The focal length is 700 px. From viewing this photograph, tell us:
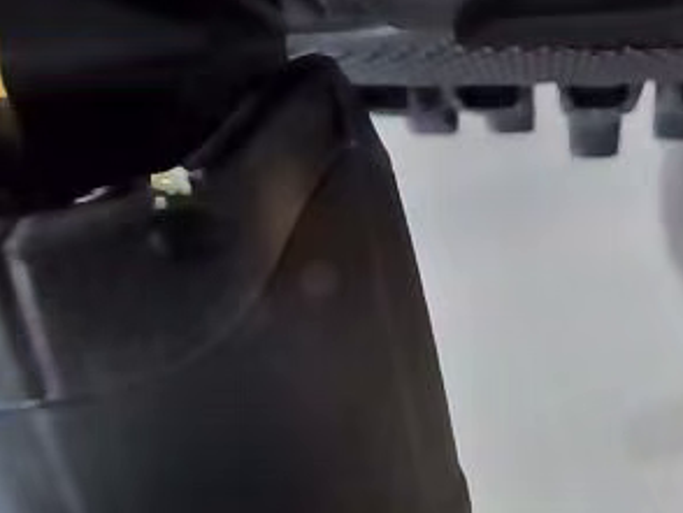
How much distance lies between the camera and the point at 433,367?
8.6cm

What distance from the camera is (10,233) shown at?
6.2 centimetres

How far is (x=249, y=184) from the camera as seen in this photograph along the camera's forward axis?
0.214 ft

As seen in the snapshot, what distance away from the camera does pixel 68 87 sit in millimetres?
68

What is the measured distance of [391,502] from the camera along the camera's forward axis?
78 millimetres

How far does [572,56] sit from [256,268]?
41 millimetres

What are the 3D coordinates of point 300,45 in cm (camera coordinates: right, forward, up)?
(-0.4, 7.4, 2.2)

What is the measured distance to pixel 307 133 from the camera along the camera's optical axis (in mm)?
70

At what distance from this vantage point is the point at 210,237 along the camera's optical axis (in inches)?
2.51

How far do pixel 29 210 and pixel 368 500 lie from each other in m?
0.04

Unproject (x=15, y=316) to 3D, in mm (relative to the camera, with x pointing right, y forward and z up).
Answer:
(-26, 63, -5)

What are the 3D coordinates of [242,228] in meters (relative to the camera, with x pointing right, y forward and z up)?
(-0.008, 0.065, 0.003)

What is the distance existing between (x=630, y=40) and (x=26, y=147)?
0.06m

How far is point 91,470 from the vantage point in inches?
2.69

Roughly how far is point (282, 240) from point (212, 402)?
0.051 ft

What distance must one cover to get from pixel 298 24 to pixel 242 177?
1.7 centimetres

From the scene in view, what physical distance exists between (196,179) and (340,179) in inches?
0.61

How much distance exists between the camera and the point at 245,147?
0.07 meters
